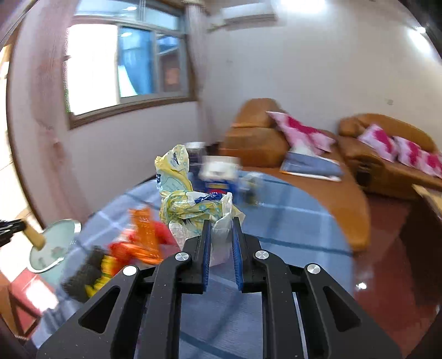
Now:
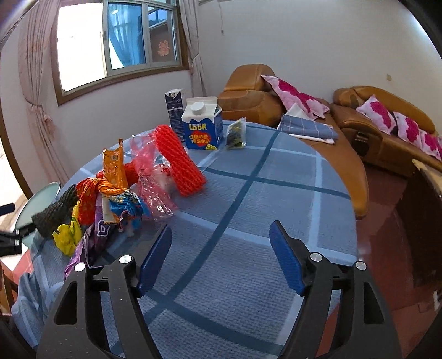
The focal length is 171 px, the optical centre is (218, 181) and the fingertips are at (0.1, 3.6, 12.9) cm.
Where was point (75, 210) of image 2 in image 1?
[105, 266]
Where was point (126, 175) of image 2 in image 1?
[156, 238]
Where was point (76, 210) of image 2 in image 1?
[107, 267]
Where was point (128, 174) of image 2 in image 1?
[158, 237]
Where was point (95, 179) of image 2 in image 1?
[131, 244]
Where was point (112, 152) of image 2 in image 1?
[141, 213]
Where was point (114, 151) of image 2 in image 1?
[142, 211]
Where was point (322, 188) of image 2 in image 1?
[329, 249]
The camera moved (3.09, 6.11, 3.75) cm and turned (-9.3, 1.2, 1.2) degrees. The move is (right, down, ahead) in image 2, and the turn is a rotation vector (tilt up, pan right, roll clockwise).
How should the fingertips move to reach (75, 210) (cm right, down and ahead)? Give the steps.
Match in image 1: (105, 266)
Lens distortion: too large to triangulate
Depth by eye ~ 18.4 cm
Right of the camera ~ -21.4 cm
Down from the camera ~ 4.3 cm
Offset = (right, down, depth) - fingertips = (-21.4, 4.3, 18.4) - (0.1, 3.6, 12.9) = (-21.5, 0.7, 5.5) cm
Between the fingers? no
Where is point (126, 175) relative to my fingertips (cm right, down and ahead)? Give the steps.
Match in image 1: (156, 238)
Lens distortion: too large to triangulate
Depth by eye ~ 21.9 cm
Right of the camera ~ -13.2 cm
Down from the camera ~ -0.8 cm
Offset = (right, down, depth) - fingertips = (-13.2, -0.8, 21.9) - (0.1, 3.6, 12.9) = (-13.3, -4.4, 9.0) cm
Between the fingers? no
